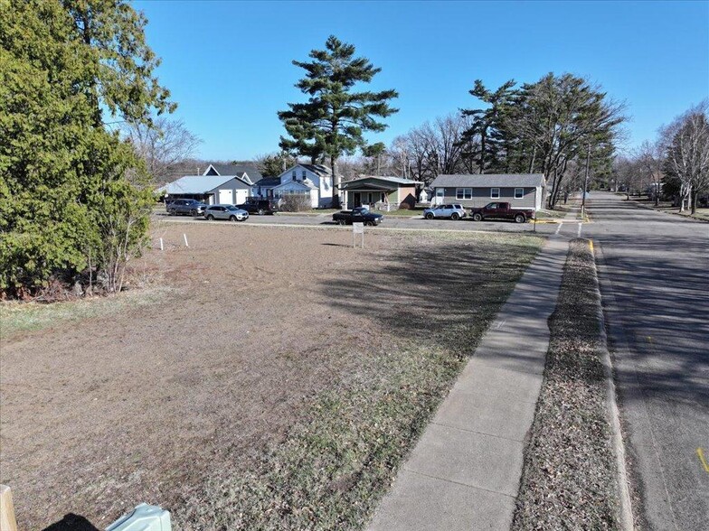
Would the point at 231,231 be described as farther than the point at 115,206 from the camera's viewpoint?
Yes

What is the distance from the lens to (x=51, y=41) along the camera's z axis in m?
10.5

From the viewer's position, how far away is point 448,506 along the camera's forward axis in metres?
3.54

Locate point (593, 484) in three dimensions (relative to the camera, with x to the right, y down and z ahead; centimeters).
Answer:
(204, 187, 379)

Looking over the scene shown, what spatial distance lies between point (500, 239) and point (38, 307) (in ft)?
67.5

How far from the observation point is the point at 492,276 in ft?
45.5

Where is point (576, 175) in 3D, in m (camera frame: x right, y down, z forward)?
(39.01, -15.81, 77.88)

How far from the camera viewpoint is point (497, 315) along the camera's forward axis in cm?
938

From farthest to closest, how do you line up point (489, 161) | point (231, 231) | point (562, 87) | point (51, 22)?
1. point (489, 161)
2. point (562, 87)
3. point (231, 231)
4. point (51, 22)

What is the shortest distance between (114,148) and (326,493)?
35.3 ft

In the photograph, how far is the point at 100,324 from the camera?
30.5 ft

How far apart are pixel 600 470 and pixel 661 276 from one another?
40.5 feet

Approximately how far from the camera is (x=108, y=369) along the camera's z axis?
6.86 m

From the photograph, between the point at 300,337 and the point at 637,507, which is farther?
the point at 300,337

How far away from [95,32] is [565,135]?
53.1 metres

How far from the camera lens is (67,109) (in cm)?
1043

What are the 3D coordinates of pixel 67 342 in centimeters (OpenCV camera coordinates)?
(-531, 143, 820)

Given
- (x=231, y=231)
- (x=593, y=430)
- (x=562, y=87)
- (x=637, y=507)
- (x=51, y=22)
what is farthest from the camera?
(x=562, y=87)

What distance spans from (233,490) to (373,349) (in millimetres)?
3854

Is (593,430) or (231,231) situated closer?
(593,430)

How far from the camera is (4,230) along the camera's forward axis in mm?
10242

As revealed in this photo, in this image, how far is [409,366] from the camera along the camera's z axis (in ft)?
21.5

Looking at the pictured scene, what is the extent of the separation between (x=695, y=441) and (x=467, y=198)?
47.2m
